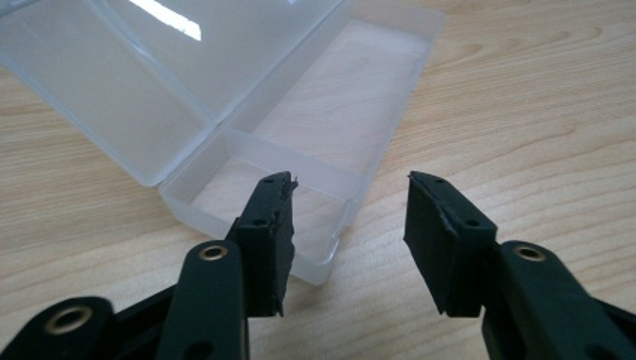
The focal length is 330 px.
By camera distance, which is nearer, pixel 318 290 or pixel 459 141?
pixel 318 290

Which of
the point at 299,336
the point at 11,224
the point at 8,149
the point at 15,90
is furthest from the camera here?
the point at 15,90

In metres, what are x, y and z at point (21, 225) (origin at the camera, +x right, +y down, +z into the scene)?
(-0.121, 0.019, 0.132)

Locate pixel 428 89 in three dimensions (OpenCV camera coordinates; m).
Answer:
(0.068, -0.057, 0.202)

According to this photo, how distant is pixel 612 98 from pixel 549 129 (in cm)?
6.2

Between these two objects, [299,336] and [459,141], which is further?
[459,141]

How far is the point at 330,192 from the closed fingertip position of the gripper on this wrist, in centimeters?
3.5

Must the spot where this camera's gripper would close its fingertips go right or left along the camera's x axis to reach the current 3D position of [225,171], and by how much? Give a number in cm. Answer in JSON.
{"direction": "left", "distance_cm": 5.3}

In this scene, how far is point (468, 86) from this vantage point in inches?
8.06

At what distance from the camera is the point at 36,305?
114 millimetres

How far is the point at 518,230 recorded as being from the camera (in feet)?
0.463

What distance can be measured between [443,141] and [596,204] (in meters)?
0.075

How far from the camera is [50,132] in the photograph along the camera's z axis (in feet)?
0.543

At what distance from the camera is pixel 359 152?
166 mm

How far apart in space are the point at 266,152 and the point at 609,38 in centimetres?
28.7

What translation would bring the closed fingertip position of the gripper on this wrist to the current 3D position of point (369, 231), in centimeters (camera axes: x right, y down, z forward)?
(1.2, 1.4, 2.4)

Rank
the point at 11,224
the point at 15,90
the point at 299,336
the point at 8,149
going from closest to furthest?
the point at 299,336
the point at 11,224
the point at 8,149
the point at 15,90

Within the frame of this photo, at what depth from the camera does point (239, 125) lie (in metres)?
0.159

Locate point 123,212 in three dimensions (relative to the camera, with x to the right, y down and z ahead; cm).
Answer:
(-8.3, 1.4, 13.8)

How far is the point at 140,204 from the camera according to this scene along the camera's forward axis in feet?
0.463

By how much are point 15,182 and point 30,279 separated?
5.4cm

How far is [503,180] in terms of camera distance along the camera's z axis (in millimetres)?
158

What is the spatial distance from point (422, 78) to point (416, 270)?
0.432 ft

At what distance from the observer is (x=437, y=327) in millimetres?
115

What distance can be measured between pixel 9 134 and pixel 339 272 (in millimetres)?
178

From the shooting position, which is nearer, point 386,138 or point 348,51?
point 386,138

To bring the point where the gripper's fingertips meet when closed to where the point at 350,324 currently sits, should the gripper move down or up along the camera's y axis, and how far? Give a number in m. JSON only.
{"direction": "down", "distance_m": 0.044}
